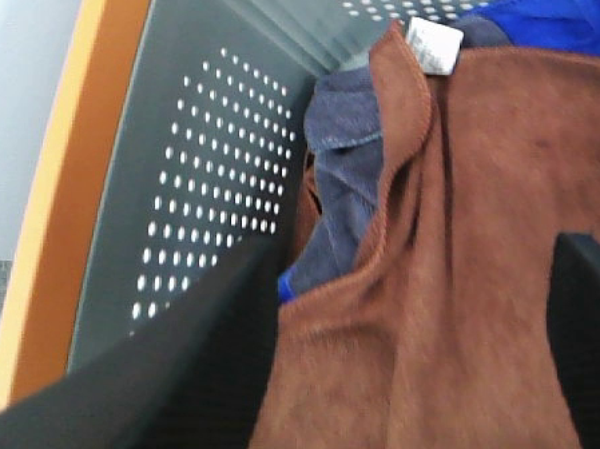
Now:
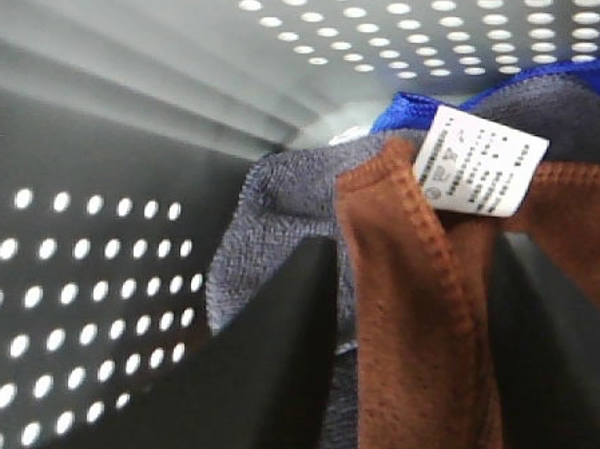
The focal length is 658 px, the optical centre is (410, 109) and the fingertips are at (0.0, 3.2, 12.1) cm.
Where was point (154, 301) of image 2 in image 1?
[275, 136]
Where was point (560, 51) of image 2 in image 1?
[472, 0]
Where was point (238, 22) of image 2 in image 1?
out of view
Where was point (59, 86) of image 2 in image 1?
[241, 6]
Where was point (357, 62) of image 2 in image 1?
[373, 13]
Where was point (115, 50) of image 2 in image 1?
out of view
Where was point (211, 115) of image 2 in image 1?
[302, 45]
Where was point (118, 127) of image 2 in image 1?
[262, 35]
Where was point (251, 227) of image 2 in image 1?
[324, 95]
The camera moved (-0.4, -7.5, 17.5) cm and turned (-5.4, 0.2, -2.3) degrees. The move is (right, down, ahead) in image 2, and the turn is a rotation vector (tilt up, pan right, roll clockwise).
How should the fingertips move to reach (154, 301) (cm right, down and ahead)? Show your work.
In image 1: (275, 136)
Lens distortion: small
Without the rotation = (275, 136) rotated by (5.4, -0.2, 2.3) degrees = (273, 68)
Shift in y = 68 - 301 = -233 px
Pixels from centre = 68 - 109 = -41 px
Depth = (focal length * move down - pixels from centre * move ahead) / shift = (658 * (-7.5) - (-41) * 17.5) / (-233) = (-4935 - (-717.5)) / (-233) = -4217.5 / (-233) = 18.1 cm
Right of the camera = (x - centre x) * depth / focal length = (154 - 410) * 18.1 / 658 = -7.0 cm
Down from the camera = (y - centre y) * depth / focal length = (301 - 109) * 18.1 / 658 = 5.3 cm
From the fingertips = (right, down, depth) - fingertips = (-7.0, 5.3, 18.1) - (0.0, 3.2, 12.1) = (-7.0, 2.1, 6.0) cm
Between the fingers? no
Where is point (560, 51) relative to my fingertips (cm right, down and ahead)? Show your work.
In image 1: (472, 0)
Lens distortion: small
Without the rotation = (472, 0) rotated by (5.4, -0.2, 2.3) degrees = (477, -62)
Shift in y = -62 - 51 = -113 px
Pixels from centre = -62 - 109 = -171 px
Depth = (focal length * move down - pixels from centre * move ahead) / shift = (658 * (-7.5) - (-171) * 17.5) / (-113) = (-4935 - (-2992.5)) / (-113) = -1942.5 / (-113) = 17.2 cm
Right of the camera = (x - centre x) * depth / focal length = (560 - 410) * 17.2 / 658 = 3.9 cm
Down from the camera = (y - centre y) * depth / focal length = (51 - 109) * 17.2 / 658 = -1.5 cm
From the fingertips = (right, down, depth) - fingertips = (3.9, -1.5, 17.2) - (0.0, 3.2, 12.1) = (3.9, -4.7, 5.1) cm
Between the fingers? no
